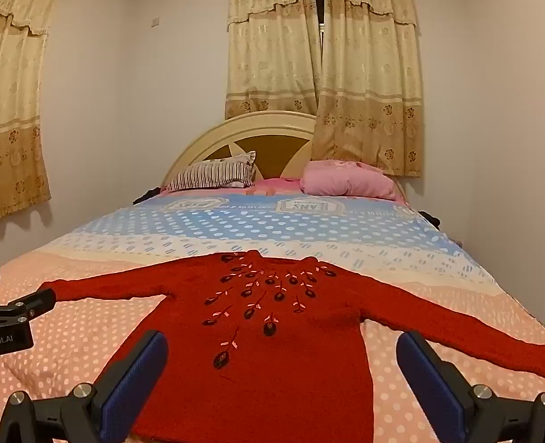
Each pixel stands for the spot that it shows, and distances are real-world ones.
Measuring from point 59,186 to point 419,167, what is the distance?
2.709 metres

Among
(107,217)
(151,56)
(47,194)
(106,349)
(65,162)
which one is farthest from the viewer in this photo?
(151,56)

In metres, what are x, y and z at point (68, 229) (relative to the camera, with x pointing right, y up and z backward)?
(-1.593, -0.008, -1.721)

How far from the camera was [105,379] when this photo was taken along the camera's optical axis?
0.069m

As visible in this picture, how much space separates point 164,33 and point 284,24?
3.662ft

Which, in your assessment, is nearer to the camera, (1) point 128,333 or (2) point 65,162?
(1) point 128,333

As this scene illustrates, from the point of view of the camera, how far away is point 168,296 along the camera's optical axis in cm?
49.3

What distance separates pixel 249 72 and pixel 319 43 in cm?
58.8

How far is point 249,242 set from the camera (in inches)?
31.95

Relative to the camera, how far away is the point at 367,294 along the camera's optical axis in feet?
1.581

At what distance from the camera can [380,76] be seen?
1728 mm

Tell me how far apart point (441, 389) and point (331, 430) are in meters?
0.221

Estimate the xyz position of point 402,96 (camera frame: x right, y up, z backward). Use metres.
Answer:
(0.941, 0.959, -1.732)

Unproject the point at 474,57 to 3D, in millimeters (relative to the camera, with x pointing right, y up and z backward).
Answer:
(1596, 1409, -1476)

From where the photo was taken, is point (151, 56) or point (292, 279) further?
point (151, 56)

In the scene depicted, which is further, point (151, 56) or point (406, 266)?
point (151, 56)

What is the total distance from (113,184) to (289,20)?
206.1 cm

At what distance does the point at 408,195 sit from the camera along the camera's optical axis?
1954mm

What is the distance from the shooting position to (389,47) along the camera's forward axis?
1647 millimetres

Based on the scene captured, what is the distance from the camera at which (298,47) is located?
1810mm

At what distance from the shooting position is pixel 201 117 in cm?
211.8

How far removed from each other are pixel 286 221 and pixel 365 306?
0.608m

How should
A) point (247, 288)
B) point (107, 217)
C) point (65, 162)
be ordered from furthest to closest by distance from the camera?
point (65, 162), point (107, 217), point (247, 288)
